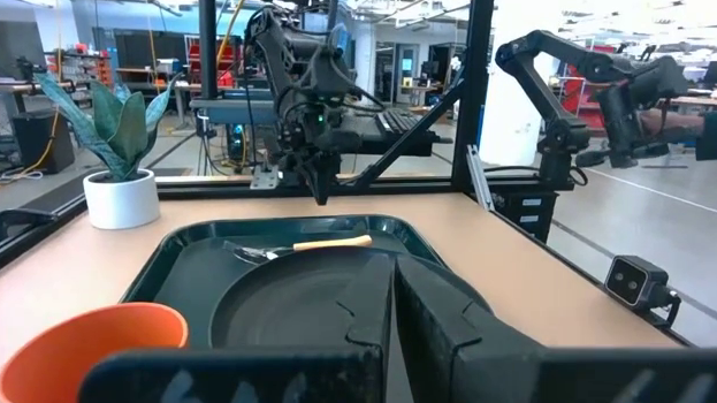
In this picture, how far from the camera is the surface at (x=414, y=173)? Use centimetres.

About 88.5 cm from the camera.

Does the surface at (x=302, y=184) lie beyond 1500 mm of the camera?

no

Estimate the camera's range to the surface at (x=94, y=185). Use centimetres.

Estimated at 55.8 cm.

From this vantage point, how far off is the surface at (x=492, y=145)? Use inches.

The depth is 180.4 in.

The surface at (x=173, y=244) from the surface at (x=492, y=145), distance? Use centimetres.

Straight line: 456.3 cm.

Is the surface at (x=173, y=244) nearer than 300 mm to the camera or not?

no

